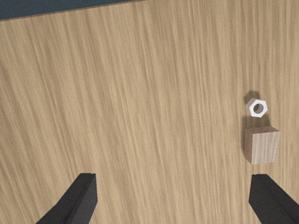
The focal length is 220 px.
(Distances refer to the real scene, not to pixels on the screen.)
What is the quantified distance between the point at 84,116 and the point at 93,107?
14mm

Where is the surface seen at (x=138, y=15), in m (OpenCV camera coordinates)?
(-0.011, -0.098, 0.228)

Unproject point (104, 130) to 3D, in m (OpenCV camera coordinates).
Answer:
(-0.051, 0.021, 0.258)

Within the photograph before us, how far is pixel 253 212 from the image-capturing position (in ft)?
0.977

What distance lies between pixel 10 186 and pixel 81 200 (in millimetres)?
219

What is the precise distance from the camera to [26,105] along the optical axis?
9.73 inches

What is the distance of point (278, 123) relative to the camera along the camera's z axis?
0.870 ft

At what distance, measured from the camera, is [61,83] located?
0.242 m

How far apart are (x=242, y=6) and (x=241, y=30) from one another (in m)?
0.023

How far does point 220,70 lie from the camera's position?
24.5 centimetres

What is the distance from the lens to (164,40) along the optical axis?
0.235m

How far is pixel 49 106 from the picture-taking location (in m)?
0.249

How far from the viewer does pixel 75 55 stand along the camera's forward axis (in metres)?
0.236

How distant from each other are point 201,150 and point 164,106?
7.2 centimetres

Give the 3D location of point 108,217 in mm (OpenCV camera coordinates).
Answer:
(-52, 135, 289)

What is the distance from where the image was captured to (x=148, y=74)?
0.244 m

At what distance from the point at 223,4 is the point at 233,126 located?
0.445ft

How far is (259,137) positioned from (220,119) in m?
0.047
